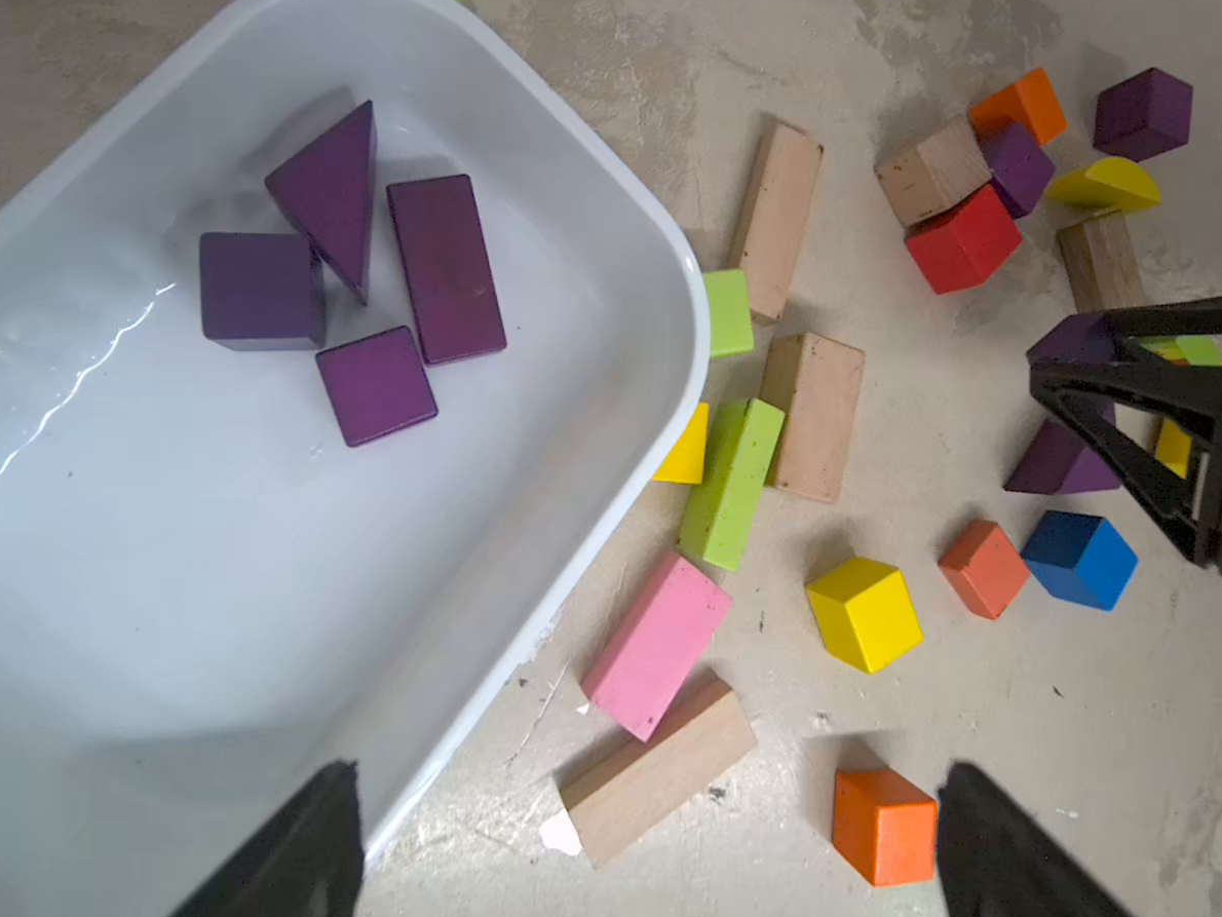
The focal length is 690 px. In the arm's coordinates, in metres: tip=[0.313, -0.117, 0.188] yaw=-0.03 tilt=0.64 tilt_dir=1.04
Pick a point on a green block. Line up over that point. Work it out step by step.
Green block: at (717, 526)
Spot straight below the gripper: (532, 627)
Offset right in the image ≈ 0.072 m
Offset up in the image ≈ 0.020 m
Image right, in the arm's axes = (cos(yaw), sin(yaw)) = (cos(-0.03), sin(-0.03)) = (1.000, -0.030)
Image up, in the arm's axes = (-sin(yaw), cos(yaw)) = (0.030, 1.000)
Move = offset right × image right + offset up × image up = 0.072 × (1.000, -0.030) + 0.020 × (0.030, 1.000) = (0.073, 0.018) m
Goal = tip + move = (0.313, -0.117) + (0.073, 0.018) = (0.386, -0.099) m
Distance to move = √(0.073² + 0.018²) = 0.075 m
Lined up to begin with (within 0.02 m)? 0.075 ≥ 0.02, so no
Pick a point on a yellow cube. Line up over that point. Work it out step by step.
Yellow cube: at (867, 619)
Spot straight below the gripper: (532, 627)
Offset right in the image ≈ 0.137 m
Offset up in the image ≈ -0.016 m
Image right, in the arm's axes = (cos(yaw), sin(yaw)) = (cos(-0.03), sin(-0.03)) = (1.000, -0.030)
Image up, in the arm's axes = (-sin(yaw), cos(yaw)) = (0.030, 1.000)
Move = offset right × image right + offset up × image up = 0.137 × (1.000, -0.030) + (-0.016) × (0.030, 1.000) = (0.137, -0.020) m
Goal = tip + move = (0.313, -0.117) + (0.137, -0.020) = (0.450, -0.137) m
Distance to move = √(0.137² + (-0.020)²) = 0.138 m
Lined up to begin with (within 0.02 m)? 0.138 ≥ 0.02, so no
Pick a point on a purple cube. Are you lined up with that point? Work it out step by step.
Purple cube: at (258, 269)
Spot straight below the gripper: (532, 627)
Offset right in the image ≈ -0.076 m
Offset up in the image ≈ 0.096 m
Image right, in the arm's axes = (cos(yaw), sin(yaw)) = (cos(-0.03), sin(-0.03)) = (1.000, -0.030)
Image up, in the arm's axes = (-sin(yaw), cos(yaw)) = (0.030, 1.000)
Move = offset right × image right + offset up × image up = -0.076 × (1.000, -0.030) + 0.096 × (0.030, 1.000) = (-0.073, 0.098) m
Goal = tip + move = (0.313, -0.117) + (-0.073, 0.098) = (0.240, -0.019) m
Distance to move = √((-0.073)² + 0.098²) = 0.122 m
Lined up (within 0.02 m)? 0.122 ≥ 0.02, so no
